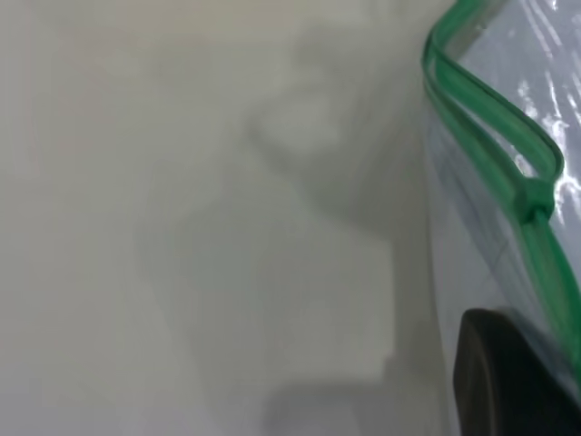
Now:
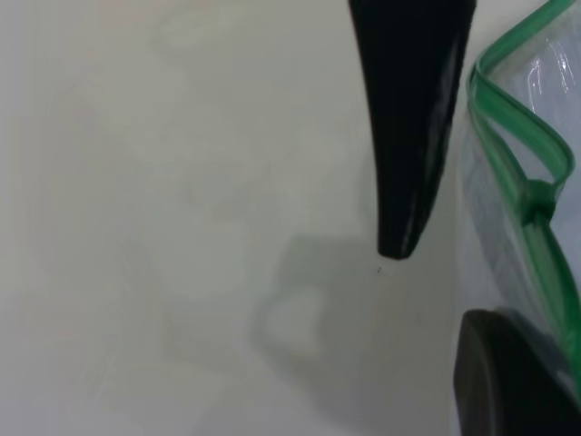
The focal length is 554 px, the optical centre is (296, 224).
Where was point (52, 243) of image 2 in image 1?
[31, 86]
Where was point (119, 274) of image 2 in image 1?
[103, 120]
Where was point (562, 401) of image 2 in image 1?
on the gripper
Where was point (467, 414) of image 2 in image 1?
on the gripper
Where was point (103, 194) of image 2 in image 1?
[83, 37]
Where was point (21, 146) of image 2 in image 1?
out of view
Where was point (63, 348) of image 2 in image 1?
[49, 190]
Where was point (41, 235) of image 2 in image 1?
[19, 78]
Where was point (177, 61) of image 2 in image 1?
out of view
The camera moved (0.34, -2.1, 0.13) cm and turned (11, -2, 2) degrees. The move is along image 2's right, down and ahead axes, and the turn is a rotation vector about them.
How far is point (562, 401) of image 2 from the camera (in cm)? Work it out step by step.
Match in image 1: it moves with the camera, so can't triangulate
Depth by eye ≈ 9.2 cm
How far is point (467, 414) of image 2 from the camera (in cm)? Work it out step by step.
Match in image 1: it moves with the camera, so can't triangulate
Depth by eye ≈ 11.6 cm
